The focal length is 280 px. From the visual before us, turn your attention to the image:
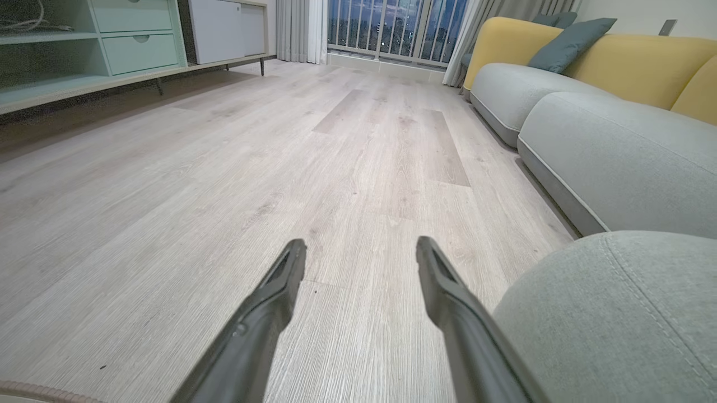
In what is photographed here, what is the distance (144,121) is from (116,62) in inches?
10.02

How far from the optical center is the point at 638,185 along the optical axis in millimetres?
664

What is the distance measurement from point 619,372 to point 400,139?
4.534ft

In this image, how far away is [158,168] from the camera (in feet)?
3.053

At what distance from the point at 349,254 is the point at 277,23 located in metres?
3.321

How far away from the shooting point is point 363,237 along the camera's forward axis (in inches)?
30.04

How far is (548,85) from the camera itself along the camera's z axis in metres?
1.359

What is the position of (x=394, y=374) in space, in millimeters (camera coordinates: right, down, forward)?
(60, 289, 467)

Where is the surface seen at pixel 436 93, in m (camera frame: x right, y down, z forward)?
(0.772, -1.078, 2.763)

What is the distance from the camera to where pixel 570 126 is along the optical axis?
3.247 feet

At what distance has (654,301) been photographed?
7.48 inches

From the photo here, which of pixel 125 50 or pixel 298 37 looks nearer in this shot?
pixel 125 50

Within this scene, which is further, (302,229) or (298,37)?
(298,37)

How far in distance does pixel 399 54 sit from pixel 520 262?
3533 millimetres

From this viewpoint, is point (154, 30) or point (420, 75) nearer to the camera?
point (154, 30)

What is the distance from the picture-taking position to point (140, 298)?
0.522 metres

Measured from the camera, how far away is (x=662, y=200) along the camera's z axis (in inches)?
23.43

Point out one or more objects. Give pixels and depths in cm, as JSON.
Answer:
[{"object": "seat", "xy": [616, 313], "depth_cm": 20.0}, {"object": "cabinet", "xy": [84, 50], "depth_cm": 105.5}]
